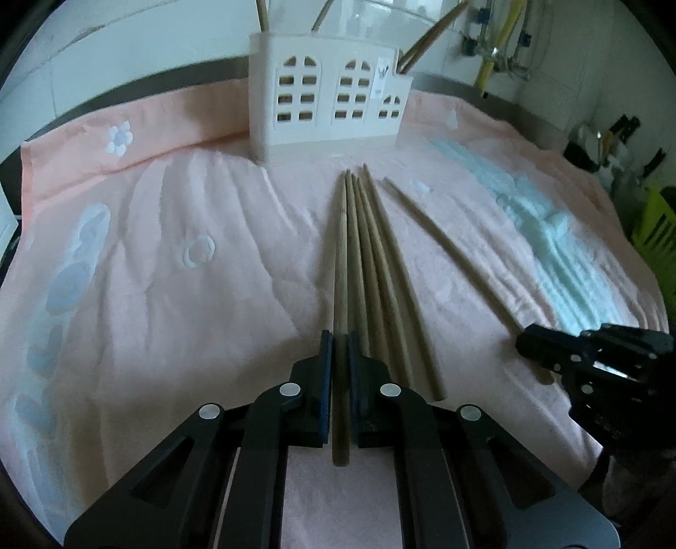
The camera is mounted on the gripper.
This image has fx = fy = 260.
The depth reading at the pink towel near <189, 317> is 131 millimeters.
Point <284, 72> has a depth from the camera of 180 millimeters.
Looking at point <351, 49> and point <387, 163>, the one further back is point <387, 163>.
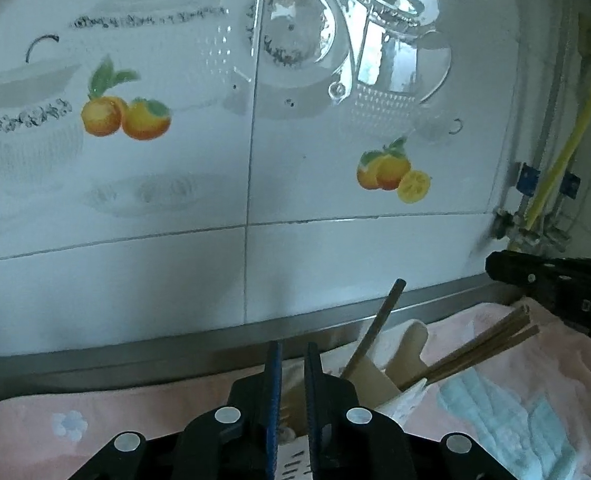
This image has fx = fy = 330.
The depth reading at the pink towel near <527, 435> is 306 millimeters.
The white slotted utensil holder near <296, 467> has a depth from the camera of 217 millimeters.
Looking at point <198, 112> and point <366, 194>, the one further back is point <366, 194>.
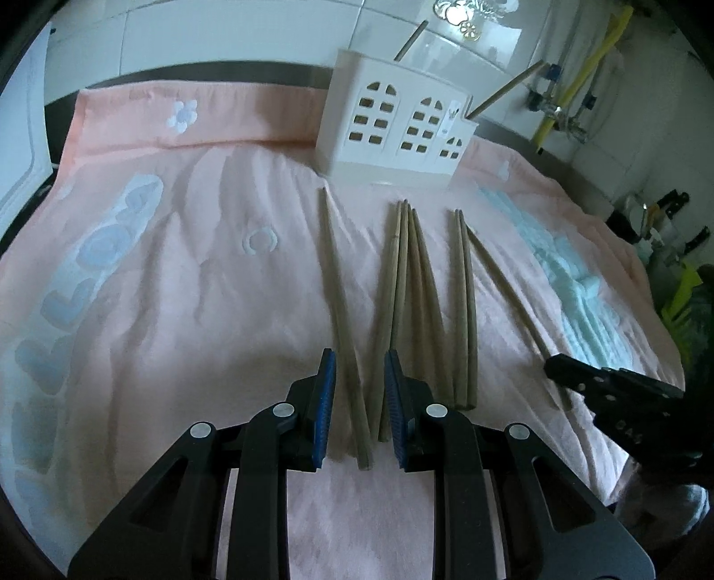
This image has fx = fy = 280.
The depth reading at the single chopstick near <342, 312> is 165 millimeters.
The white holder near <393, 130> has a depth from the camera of 257 millimeters.
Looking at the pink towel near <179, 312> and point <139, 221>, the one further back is point <139, 221>.
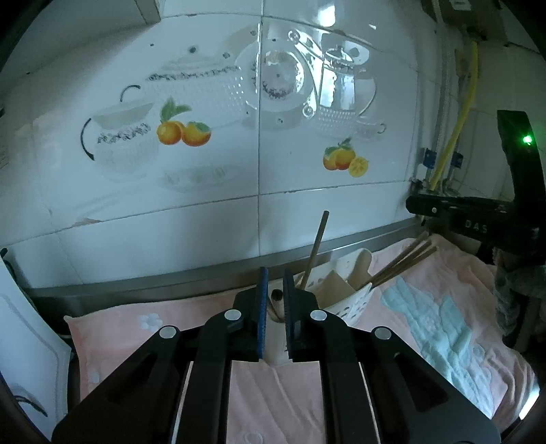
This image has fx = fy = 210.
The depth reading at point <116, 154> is 190 millimeters.
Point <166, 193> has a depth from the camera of 241 millimeters.
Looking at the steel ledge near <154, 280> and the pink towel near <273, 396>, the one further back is the steel ledge.
